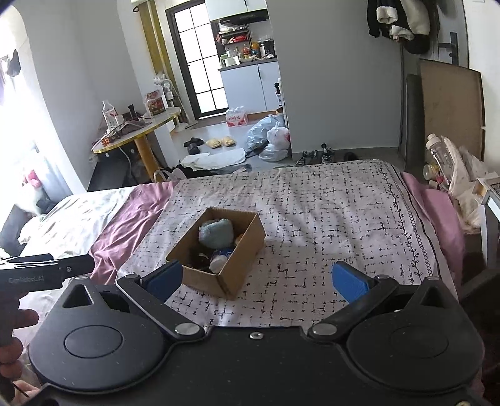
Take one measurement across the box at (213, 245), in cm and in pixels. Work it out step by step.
Actual span ≈ 17.3 cm
Opposite edges: (186, 231), (251, 265)
Span in pixels = sqrt((251 - 186)^2 + (265 - 231)^2) = 73 px
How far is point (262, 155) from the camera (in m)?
1.857
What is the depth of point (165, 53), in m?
2.613
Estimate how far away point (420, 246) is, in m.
0.445
